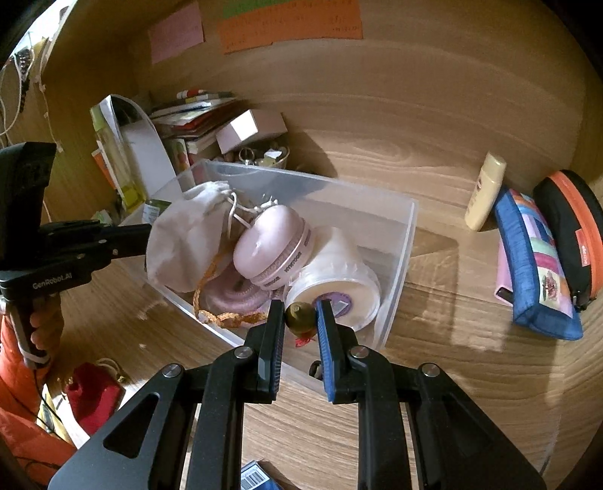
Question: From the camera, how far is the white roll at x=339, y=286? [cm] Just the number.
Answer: 14

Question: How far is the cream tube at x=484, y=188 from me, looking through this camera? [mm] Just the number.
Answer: 198

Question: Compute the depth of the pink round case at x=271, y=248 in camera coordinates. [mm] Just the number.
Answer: 146

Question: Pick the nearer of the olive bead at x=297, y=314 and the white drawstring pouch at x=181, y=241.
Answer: olive bead

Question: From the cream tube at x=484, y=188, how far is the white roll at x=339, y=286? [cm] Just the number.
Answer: 22

